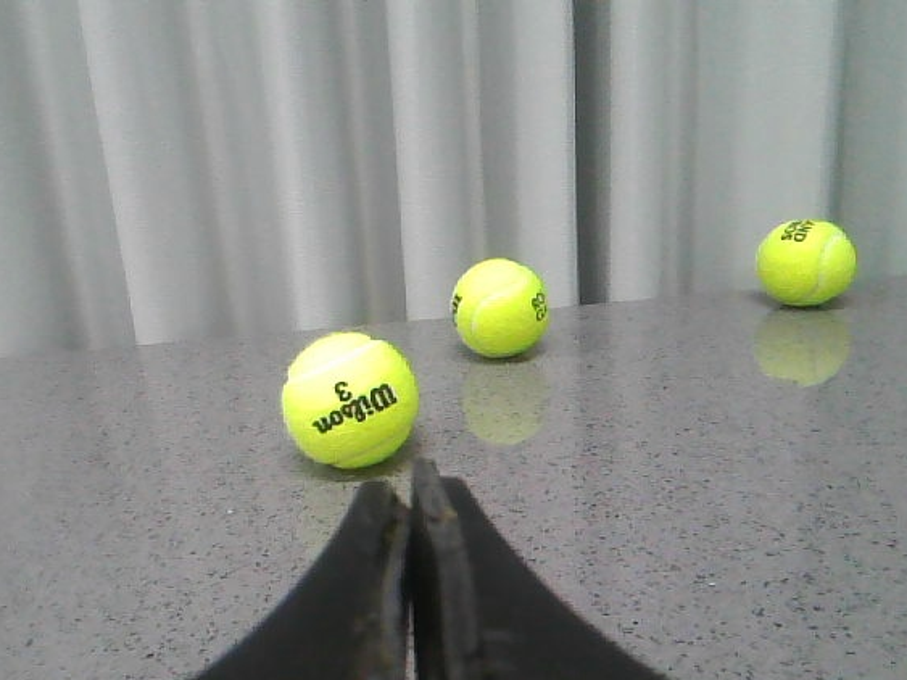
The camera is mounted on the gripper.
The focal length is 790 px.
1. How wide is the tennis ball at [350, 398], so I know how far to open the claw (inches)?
2.5
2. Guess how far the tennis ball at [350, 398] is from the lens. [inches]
14.3
